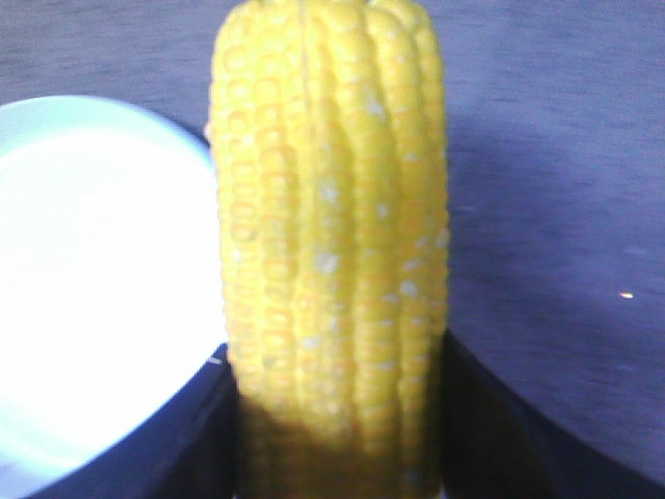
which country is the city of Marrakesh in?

Marrakesh is in Morocco.

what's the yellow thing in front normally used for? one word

eating

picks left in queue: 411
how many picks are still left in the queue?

There are 411 picks left in the queue.

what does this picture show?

A yellow ear of corn is held up close to the camera between dark gripper fingers, with a white plate on a dark surface behind it.

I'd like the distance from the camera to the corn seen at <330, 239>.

Roughly 84 millimetres

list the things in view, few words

ear of corn, white plate, dark gripper fingers, dark blue-grey surface

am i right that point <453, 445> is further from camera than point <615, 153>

Nope

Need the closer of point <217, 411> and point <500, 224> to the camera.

Point <217, 411>

